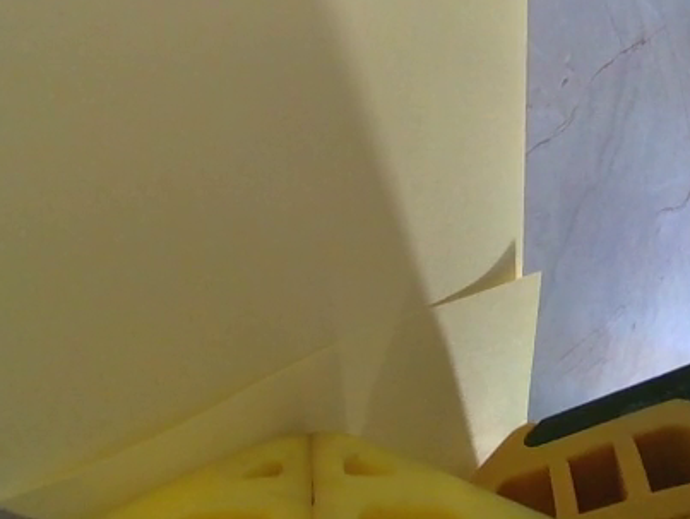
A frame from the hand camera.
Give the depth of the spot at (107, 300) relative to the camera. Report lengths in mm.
72 millimetres from the camera.
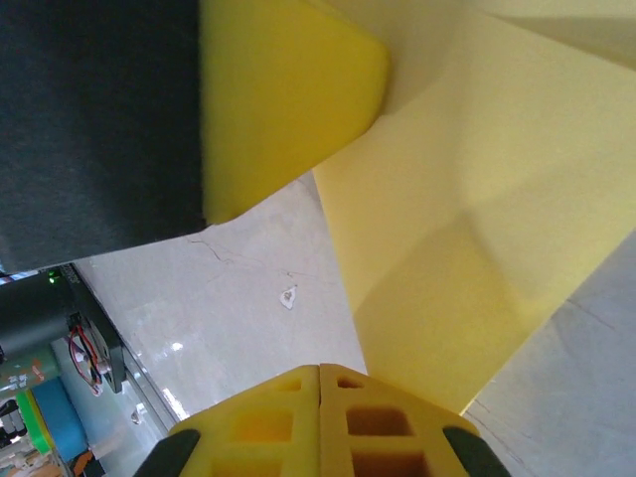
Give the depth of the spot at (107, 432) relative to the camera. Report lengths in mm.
504 millimetres from the camera.
